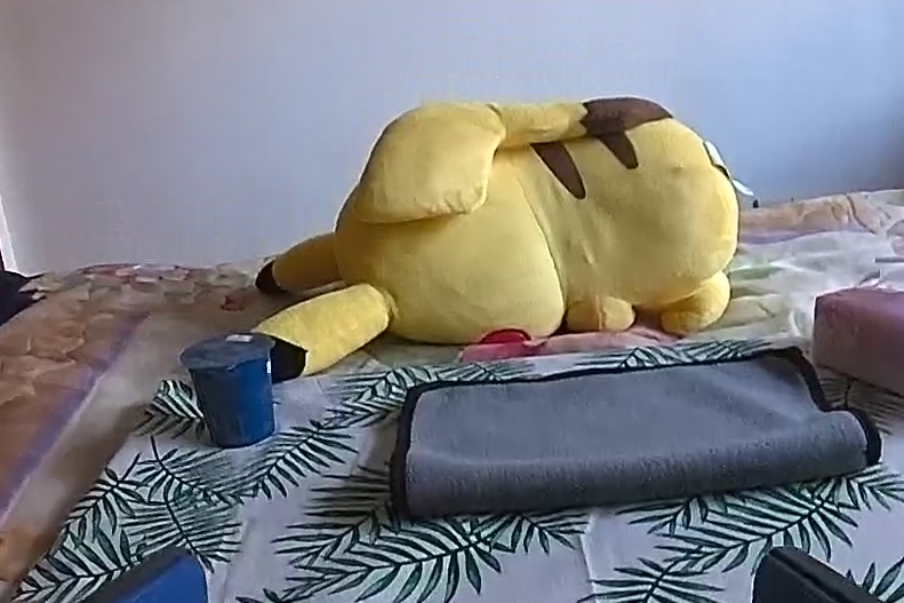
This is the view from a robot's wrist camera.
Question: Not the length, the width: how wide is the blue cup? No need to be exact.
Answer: About 5 cm.

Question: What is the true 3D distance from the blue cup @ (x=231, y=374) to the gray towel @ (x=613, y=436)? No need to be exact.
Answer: Estimated: 24 cm.

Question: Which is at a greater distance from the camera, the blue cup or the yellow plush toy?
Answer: I think the yellow plush toy.

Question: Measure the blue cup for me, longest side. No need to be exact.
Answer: It's about 7 cm long.

